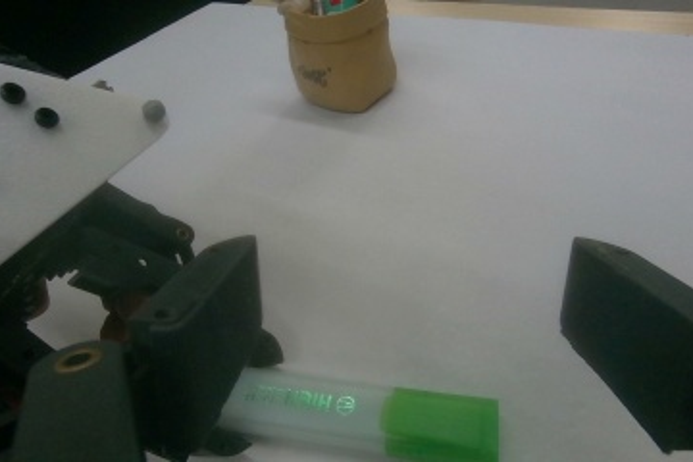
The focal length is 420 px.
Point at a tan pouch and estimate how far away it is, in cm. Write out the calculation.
Pixel: (343, 62)
Edges: (289, 56), (393, 56)
Size in pixels = 393 - 289 = 104 px
Actual size ≈ 8.1 cm
Distance = focal length × actual size / size in pixels = 420 × 8.1 / 104 = 32.7 cm
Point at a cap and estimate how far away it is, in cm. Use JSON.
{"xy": [441, 424], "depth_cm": 14.9}
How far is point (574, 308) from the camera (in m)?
0.09
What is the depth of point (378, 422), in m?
0.16
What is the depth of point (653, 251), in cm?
20.2
